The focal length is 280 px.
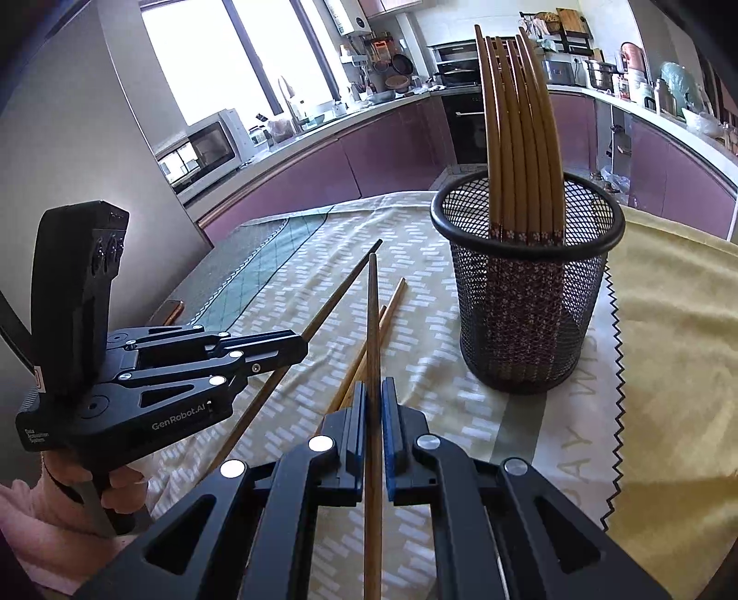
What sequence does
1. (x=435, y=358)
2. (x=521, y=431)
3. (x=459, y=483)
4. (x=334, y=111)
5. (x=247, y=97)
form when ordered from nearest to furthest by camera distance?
(x=459, y=483)
(x=521, y=431)
(x=435, y=358)
(x=247, y=97)
(x=334, y=111)

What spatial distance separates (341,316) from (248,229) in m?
0.371

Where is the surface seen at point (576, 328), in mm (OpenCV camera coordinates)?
(93, 4, 104)

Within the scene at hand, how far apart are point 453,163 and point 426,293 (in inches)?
93.07

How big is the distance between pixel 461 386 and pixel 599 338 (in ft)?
0.328

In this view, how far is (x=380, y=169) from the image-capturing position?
1.329m

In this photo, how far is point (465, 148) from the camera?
1.938 meters

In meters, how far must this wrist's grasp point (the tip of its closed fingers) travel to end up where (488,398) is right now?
0.067

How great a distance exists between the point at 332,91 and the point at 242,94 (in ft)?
3.027

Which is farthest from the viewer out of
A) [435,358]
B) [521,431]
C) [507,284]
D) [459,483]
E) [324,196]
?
[324,196]

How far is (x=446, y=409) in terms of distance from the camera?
5.90 inches

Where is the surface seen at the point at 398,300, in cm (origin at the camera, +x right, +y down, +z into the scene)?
(2.1, -1.5, 22.3)

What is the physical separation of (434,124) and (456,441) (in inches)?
93.99

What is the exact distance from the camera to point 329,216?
0.383 m

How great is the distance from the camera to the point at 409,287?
0.754 feet

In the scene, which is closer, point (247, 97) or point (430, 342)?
point (430, 342)

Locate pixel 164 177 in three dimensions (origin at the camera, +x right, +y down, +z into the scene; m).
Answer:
(-0.466, -0.320, 0.454)

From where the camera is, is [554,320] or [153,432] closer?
[153,432]

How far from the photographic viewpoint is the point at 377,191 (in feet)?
4.376

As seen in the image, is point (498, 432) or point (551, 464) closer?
point (551, 464)

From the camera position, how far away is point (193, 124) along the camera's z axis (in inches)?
25.37

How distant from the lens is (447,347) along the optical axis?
17.7cm

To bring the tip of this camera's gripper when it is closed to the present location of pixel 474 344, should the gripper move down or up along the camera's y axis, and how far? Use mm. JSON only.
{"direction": "up", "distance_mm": 23}

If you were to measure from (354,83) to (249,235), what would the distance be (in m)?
2.140

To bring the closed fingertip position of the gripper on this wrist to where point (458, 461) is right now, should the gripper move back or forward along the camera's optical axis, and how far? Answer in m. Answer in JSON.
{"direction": "back", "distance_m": 0.060}

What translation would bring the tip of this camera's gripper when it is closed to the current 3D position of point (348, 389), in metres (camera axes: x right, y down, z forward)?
(-0.016, 0.009, 0.051)

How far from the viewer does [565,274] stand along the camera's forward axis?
8.3 cm
